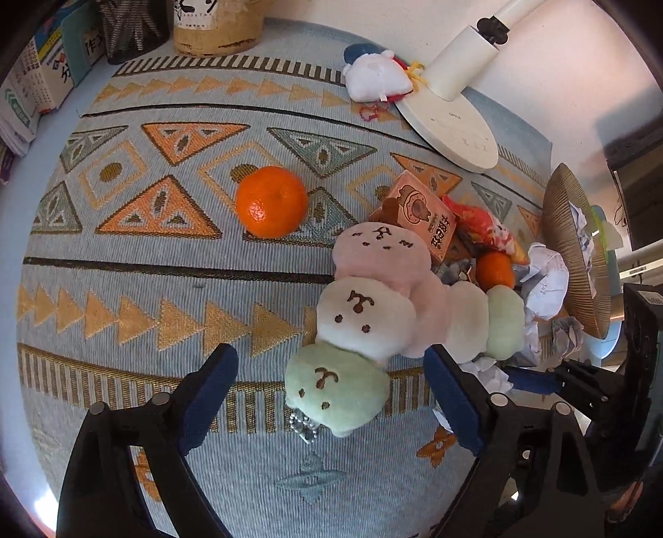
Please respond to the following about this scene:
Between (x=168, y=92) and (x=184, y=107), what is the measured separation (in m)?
0.032

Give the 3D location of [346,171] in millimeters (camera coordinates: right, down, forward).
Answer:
(13, -75, 170)

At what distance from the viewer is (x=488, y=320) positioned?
0.476 feet

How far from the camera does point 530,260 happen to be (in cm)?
17.6

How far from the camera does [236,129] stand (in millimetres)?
149

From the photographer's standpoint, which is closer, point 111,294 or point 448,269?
point 111,294

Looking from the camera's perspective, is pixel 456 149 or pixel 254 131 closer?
pixel 254 131

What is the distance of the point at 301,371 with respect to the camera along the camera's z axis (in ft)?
0.349

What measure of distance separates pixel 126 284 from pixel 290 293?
97mm

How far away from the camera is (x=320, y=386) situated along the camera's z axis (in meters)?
0.101

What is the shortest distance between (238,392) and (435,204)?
0.174 metres

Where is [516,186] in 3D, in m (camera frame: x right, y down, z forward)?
(0.257, -0.123, 0.264)

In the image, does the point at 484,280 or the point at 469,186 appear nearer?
the point at 484,280

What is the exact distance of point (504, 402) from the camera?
6.4 centimetres

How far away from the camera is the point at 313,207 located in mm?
155

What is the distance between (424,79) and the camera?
0.695 ft

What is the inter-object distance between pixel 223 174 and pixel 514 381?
263mm
